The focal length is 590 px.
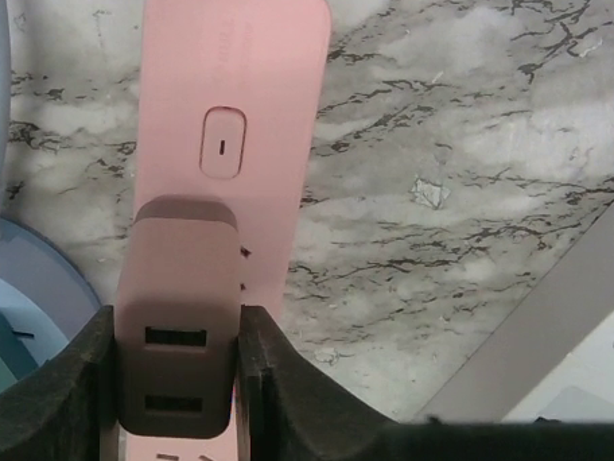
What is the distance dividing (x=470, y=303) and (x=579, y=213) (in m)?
0.043

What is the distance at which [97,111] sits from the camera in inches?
6.61

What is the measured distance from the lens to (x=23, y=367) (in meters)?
0.164

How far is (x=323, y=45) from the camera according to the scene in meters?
0.139

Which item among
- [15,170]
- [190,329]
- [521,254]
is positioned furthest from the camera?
[521,254]

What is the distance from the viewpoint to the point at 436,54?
0.169 meters

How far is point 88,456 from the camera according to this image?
0.248 feet

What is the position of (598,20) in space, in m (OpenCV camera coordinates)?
(0.075, -0.055, 0.169)

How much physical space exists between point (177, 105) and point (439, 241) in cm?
9.7

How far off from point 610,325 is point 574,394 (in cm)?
2.5

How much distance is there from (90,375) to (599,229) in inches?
6.28

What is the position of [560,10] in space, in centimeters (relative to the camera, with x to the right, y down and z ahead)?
(6.5, -5.8, 16.7)

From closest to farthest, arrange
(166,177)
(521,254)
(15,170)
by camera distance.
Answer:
(166,177) → (15,170) → (521,254)

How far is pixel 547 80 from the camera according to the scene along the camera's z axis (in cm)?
17.5

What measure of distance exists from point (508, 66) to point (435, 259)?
0.062m

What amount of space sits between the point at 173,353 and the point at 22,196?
0.094 meters

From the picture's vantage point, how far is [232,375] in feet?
0.410

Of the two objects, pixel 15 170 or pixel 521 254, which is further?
pixel 521 254

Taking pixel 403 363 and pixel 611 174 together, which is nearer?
pixel 611 174

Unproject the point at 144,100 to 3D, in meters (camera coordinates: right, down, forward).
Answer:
(-0.040, -0.032, 0.141)

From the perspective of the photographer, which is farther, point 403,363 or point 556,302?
point 403,363

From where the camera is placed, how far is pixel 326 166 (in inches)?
7.14

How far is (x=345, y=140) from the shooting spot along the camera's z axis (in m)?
0.178
